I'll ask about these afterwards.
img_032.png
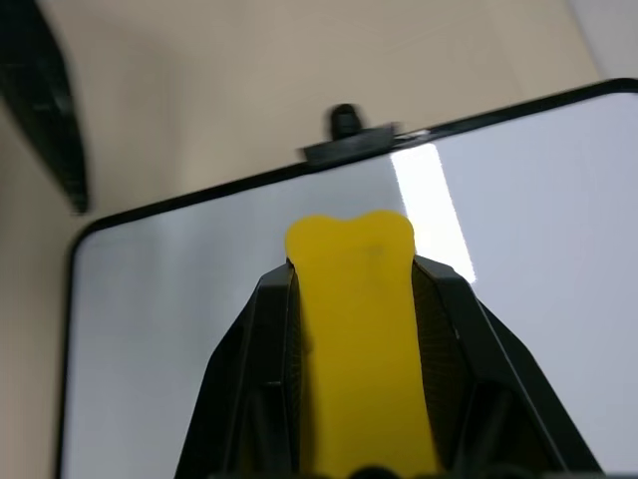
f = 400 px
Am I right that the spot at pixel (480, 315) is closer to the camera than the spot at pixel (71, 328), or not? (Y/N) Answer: Y.
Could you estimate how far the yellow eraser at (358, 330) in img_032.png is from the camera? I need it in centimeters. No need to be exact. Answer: 9 cm.
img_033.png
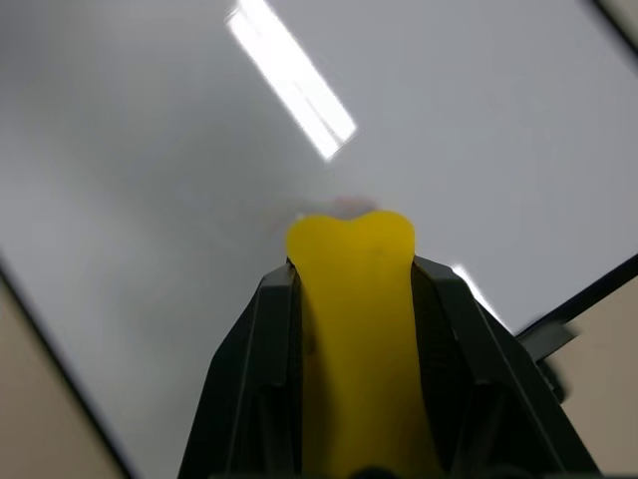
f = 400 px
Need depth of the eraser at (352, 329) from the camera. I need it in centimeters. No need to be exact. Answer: 8 cm.
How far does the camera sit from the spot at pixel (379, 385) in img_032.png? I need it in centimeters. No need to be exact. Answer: 8 cm.
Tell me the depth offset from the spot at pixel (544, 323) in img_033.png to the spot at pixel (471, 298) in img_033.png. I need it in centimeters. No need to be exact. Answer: -4 cm.
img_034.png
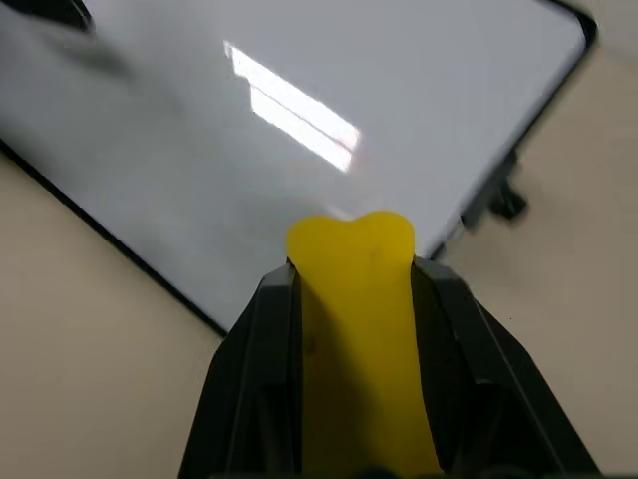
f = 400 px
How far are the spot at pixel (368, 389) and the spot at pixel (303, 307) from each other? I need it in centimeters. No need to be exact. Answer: 2 cm.
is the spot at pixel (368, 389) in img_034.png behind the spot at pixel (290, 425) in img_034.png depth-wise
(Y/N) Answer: Y.
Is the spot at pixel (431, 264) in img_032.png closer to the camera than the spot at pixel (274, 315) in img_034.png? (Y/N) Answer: N.
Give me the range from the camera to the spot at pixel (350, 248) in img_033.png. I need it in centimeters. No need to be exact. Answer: 9 cm.
